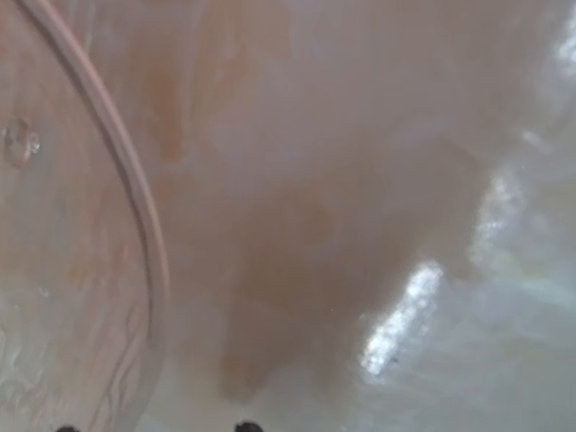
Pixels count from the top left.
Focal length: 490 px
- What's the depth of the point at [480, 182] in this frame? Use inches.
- Approximately 3.1 in.
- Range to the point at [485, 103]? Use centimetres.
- Approximately 7.3 cm.
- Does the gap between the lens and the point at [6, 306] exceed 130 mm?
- no
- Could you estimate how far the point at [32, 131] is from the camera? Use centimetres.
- Depth: 7.8 cm.
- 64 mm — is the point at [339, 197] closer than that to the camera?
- no
